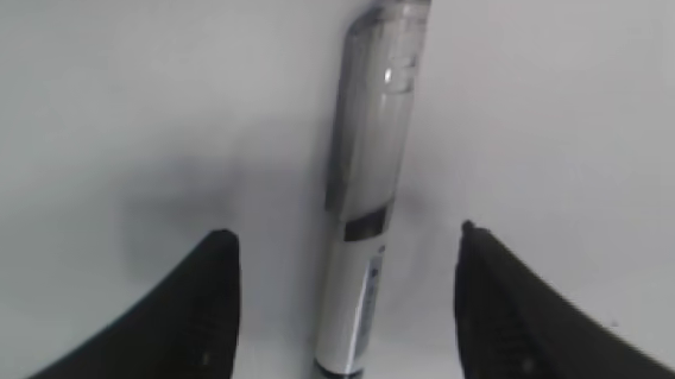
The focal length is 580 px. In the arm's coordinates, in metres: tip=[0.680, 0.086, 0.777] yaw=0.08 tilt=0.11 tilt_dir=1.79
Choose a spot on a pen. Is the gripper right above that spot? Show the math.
Pen: pixel (376, 174)
Going straight down, the gripper lands at: (347, 265)
Error right in the image ≈ 0.006 m
Error up in the image ≈ 0.021 m
Image right, in the arm's axes = (cos(yaw), sin(yaw)) = (cos(0.08), sin(0.08)) = (0.997, 0.080)
Image up, in the arm's axes = (-sin(yaw), cos(yaw)) = (-0.080, 0.997)
Move = error right × image right + error up × image up = 0.006 × (0.997, 0.080) + 0.021 × (-0.080, 0.997) = (0.004, 0.021) m
Goal = tip + move = (0.680, 0.086) + (0.004, 0.021) = (0.684, 0.107) m
Distance to move = √(0.004² + 0.021²) = 0.021 m
Lined up (within 0.02 m)? 0.021 ≥ 0.02, so no
